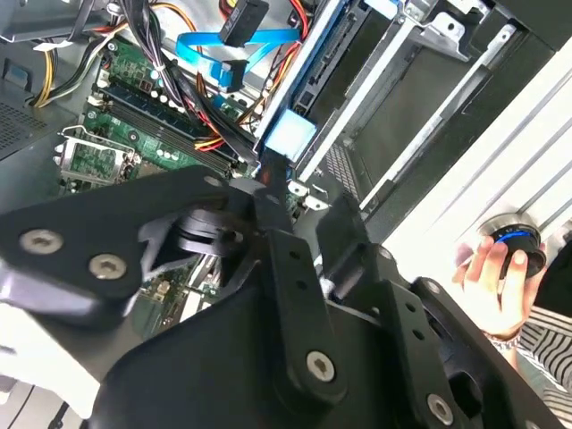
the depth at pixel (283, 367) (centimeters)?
Pixel (283, 367) sits about 6.1 cm away.
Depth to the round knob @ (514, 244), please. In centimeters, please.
I'd say 39.3 cm.
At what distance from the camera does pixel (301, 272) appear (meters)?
Its depth is about 0.084 m.
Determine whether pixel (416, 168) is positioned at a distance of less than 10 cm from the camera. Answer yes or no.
No
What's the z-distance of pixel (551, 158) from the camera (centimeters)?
38.0 cm from the camera.
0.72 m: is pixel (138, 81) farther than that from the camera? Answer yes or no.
No
